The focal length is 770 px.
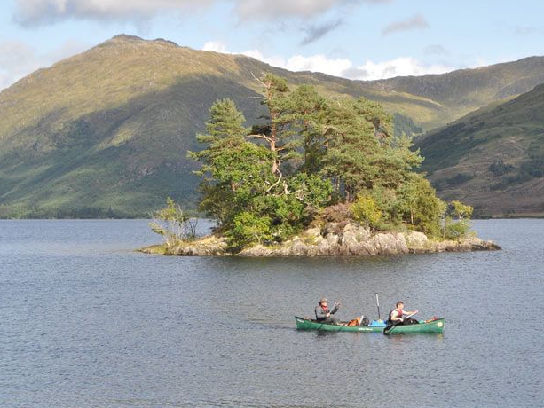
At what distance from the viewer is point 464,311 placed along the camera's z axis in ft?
248

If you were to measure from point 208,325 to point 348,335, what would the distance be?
12.9m

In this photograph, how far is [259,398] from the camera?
1776 inches

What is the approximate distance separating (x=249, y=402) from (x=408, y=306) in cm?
3857

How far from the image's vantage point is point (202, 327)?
222ft

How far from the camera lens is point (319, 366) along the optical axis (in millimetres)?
53177

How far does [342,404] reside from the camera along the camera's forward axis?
43.9 metres

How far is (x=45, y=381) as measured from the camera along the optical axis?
49003 millimetres

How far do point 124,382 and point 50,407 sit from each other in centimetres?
619

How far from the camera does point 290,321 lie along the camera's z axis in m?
70.5

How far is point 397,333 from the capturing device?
210ft

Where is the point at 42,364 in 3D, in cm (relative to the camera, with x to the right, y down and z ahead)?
(-1624, 1132, 5384)

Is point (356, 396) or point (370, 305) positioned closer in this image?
point (356, 396)

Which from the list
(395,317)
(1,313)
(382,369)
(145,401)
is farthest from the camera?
(1,313)

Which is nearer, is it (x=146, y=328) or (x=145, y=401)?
(x=145, y=401)

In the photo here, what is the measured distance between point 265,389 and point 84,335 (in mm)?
23188

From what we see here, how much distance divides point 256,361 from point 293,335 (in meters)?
10.0

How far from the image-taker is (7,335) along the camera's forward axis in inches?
2532

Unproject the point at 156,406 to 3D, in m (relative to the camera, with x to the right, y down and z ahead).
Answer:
(-6.54, 11.50, 43.35)

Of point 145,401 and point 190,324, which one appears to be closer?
point 145,401

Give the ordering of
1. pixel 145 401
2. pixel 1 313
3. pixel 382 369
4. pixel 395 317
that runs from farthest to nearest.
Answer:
pixel 1 313 > pixel 395 317 > pixel 382 369 > pixel 145 401

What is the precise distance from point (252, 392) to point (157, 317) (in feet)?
95.9

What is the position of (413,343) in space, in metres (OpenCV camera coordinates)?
(11.19, 11.03, 60.81)
